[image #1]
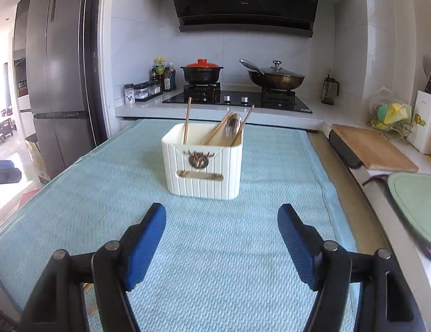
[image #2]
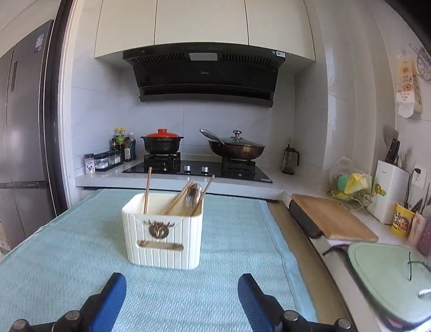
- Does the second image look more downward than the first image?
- No
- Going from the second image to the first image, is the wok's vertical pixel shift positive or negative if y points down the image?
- Negative
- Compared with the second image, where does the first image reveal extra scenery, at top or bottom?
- Bottom
